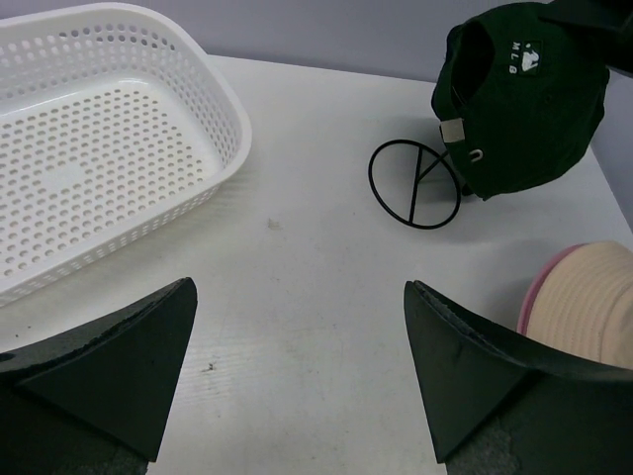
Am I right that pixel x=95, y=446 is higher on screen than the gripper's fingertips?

No.

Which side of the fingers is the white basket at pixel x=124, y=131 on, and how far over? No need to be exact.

Left 219 mm.

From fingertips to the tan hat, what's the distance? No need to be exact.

345 mm.

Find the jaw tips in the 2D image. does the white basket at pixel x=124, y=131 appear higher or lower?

Higher.

